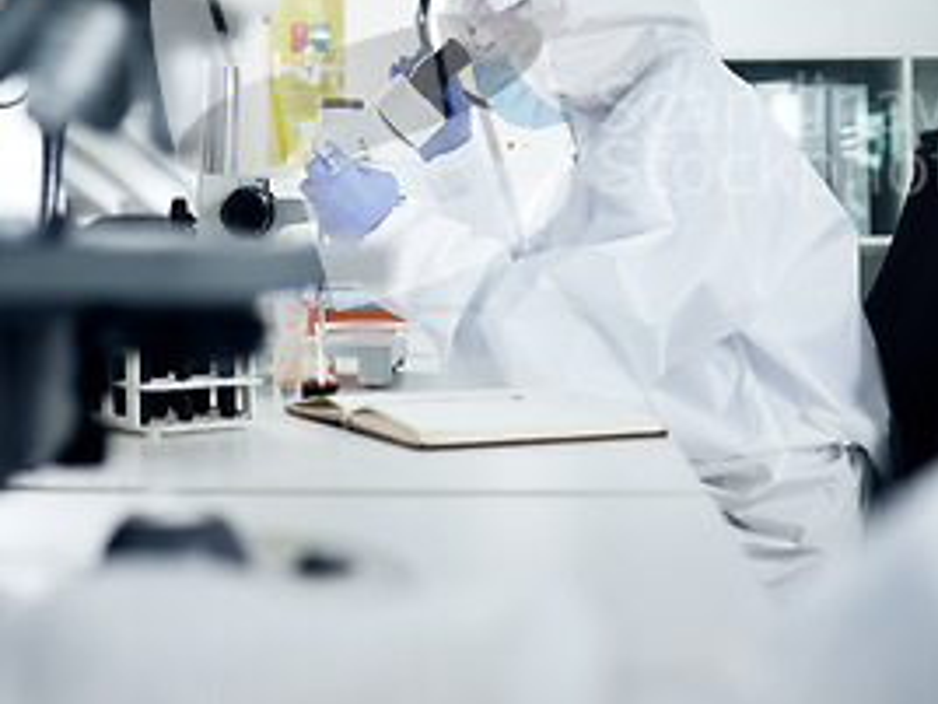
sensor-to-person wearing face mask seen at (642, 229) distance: 2.3 metres
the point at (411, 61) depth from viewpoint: 2.8 metres
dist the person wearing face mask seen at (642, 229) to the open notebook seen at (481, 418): 0.4 metres
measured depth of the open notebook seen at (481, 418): 2.0 metres
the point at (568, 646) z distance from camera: 1.2 metres
